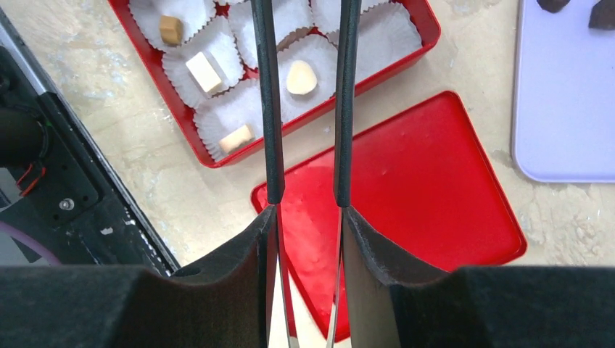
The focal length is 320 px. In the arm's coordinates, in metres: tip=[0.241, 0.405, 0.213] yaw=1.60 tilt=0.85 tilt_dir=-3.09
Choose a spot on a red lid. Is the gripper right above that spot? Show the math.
Red lid: pixel (428, 195)
Going straight down, the gripper lands at: (316, 185)
Error right in the picture ≈ 0.123 m
Error up in the picture ≈ -0.011 m
Picture right, in the arm's axes = (cos(yaw), sin(yaw)) = (cos(1.60), sin(1.60)) = (-0.029, 1.000)
Picture up, in the arm's axes = (-sin(yaw), cos(yaw)) = (-1.000, -0.029)
Move = error right × picture right + error up × picture up = 0.123 × (-0.029, 1.000) + (-0.011) × (-1.000, -0.029) = (0.007, 0.123) m
Goal = tip + move = (0.241, 0.405) + (0.007, 0.123) = (0.248, 0.528) m
Length of the move = √(0.007² + 0.123²) = 0.123 m
Lined up (within 0.02 m)? 0.123 ≥ 0.02, so no
